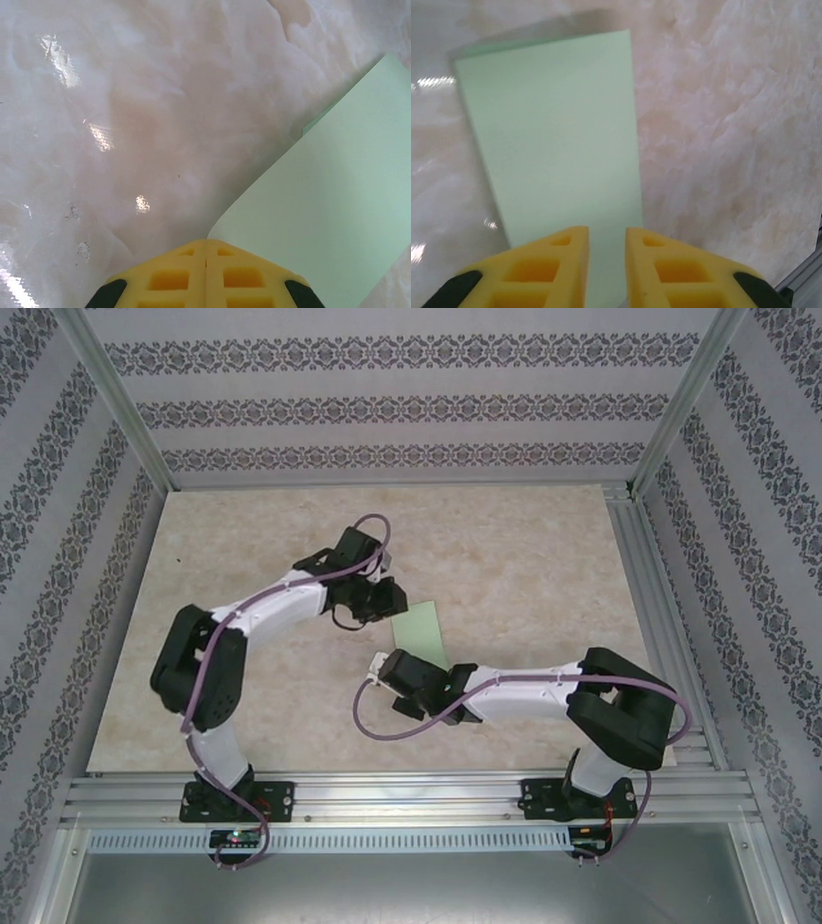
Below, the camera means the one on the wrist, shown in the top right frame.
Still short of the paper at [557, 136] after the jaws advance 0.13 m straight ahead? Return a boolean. false
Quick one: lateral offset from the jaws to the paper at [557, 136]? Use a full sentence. The side-to-side move that centers the gripper on the paper at [557, 136] is 0.03 m to the left.
